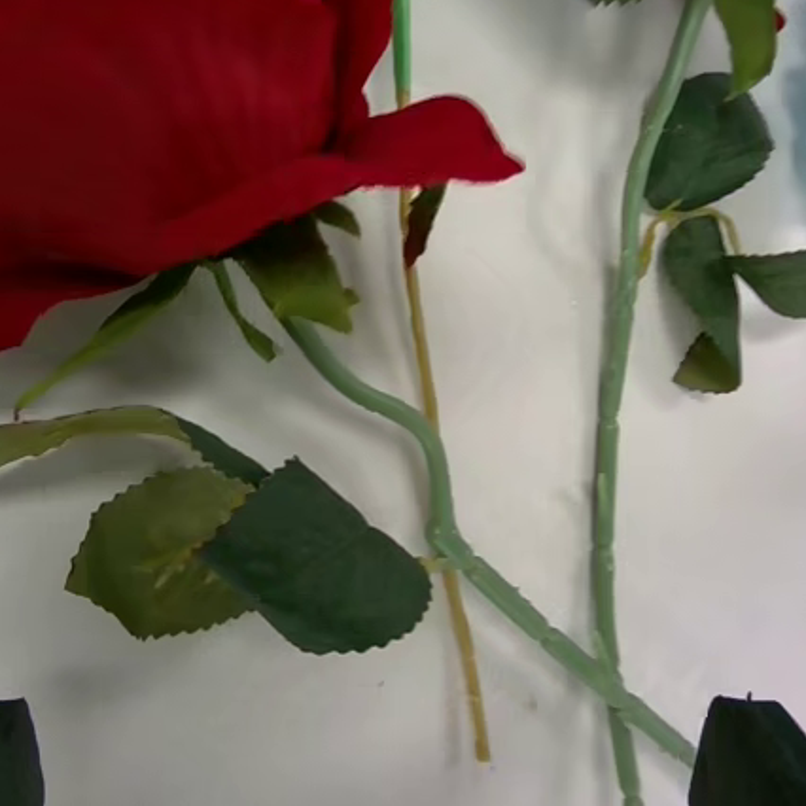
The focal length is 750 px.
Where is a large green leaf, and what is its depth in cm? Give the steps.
Pixel: (706, 146)
Endpoints: (688, 210), (735, 98)
Size in pixels = √((735 − 688)² + (210 − 98)²) = 121 px
Actual size ≈ 3.0 cm
Distance = focal length × actual size / size in pixels = 750 × 3.0 / 121 = 18.6 cm
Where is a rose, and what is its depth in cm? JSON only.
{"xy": [123, 16], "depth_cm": 7.4}
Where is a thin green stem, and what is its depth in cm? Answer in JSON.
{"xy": [441, 532], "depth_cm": 17.1}
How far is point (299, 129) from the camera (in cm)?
9.4
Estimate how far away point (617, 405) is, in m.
0.20
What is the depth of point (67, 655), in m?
0.13
